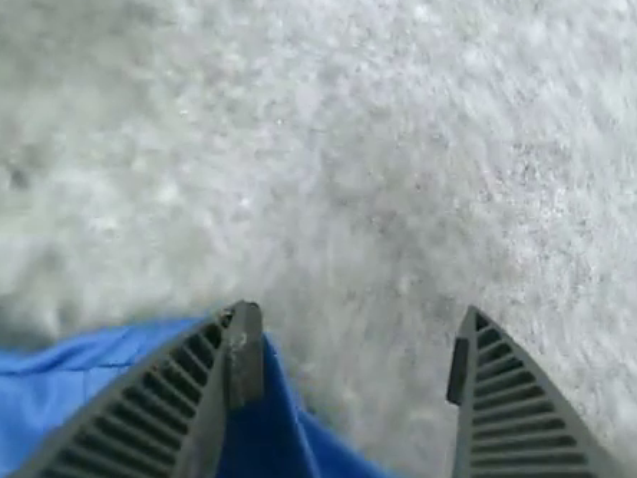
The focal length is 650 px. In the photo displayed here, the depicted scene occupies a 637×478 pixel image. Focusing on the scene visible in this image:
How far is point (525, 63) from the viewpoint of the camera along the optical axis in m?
0.22

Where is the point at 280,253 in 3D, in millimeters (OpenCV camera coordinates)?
(-10, 4, 168)

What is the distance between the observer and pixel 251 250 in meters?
0.17

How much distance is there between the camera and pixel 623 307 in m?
0.21

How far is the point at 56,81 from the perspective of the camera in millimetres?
152

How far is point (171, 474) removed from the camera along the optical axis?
8.8cm

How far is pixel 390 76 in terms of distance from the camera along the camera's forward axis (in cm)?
19.3

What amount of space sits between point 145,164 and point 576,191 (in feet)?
0.46

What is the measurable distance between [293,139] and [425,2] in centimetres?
6.9

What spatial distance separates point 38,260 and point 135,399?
6.0cm

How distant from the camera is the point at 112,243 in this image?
5.93 inches

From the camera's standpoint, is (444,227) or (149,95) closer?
(149,95)

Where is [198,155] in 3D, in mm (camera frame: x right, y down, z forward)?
(-30, -21, 163)

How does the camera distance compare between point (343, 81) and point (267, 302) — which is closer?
point (267, 302)

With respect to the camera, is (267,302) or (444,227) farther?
(444,227)

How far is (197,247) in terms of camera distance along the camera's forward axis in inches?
6.25

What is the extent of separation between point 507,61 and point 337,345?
113 millimetres

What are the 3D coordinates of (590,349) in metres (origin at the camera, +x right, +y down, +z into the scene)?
(0.085, 0.034, 0.205)

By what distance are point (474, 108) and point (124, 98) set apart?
10.7 cm

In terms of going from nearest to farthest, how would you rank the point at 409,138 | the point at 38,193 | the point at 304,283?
the point at 38,193 < the point at 304,283 < the point at 409,138

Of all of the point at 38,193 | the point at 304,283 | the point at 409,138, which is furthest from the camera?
the point at 409,138

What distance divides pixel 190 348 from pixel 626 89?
19.4 centimetres

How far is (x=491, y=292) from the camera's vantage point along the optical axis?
0.632 ft
